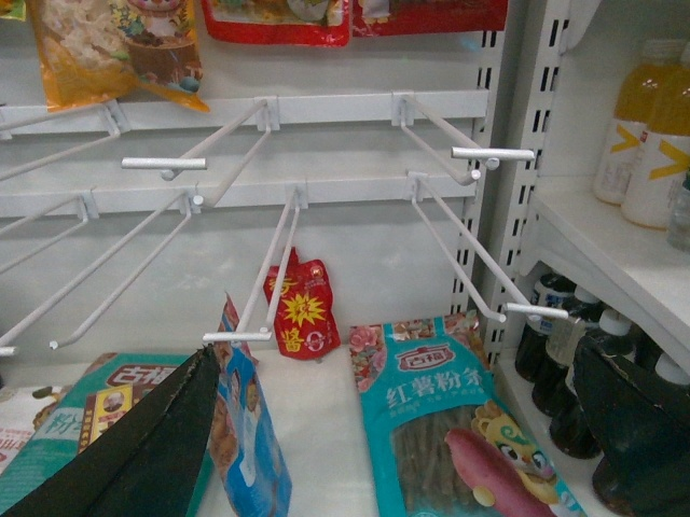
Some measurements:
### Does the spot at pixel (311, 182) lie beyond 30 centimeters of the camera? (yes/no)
yes

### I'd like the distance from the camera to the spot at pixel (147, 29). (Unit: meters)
0.397 meters

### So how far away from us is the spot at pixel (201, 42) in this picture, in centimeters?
45.0 centimeters

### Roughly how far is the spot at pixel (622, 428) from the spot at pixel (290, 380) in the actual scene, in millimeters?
565 millimeters

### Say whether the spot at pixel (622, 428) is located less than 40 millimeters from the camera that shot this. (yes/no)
no

